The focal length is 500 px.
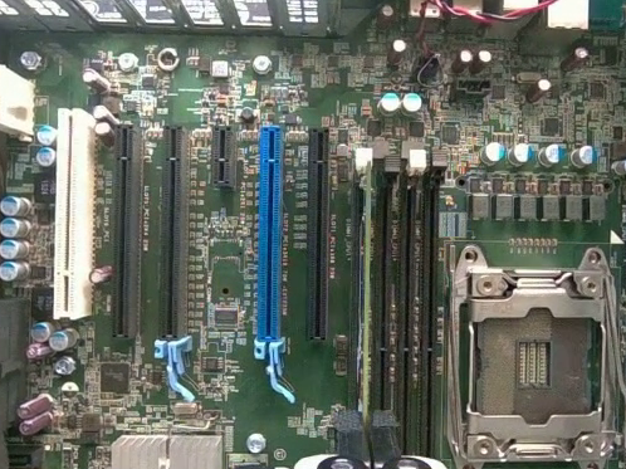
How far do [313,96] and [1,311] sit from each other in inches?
6.15

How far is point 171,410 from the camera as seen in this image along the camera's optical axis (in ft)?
0.718

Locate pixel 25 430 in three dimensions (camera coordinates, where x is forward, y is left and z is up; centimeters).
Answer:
(20.6, 11.8, -8.1)

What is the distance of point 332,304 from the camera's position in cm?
21.8

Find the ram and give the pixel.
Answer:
[366,263]

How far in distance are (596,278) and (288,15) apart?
0.571 ft

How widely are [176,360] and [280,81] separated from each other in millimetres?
128

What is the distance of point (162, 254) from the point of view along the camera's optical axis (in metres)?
0.216

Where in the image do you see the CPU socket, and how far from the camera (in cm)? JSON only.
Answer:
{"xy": [529, 362], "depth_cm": 21.4}

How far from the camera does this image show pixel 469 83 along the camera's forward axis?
20.9 cm

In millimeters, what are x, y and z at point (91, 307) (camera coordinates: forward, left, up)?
(219, 96, -32)

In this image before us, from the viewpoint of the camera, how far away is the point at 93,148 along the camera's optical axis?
21.9cm

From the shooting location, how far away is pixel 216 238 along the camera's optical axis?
22.1 cm

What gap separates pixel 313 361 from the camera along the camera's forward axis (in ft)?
0.715

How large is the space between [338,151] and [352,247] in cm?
4.3

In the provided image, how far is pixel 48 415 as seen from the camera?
8.54 inches
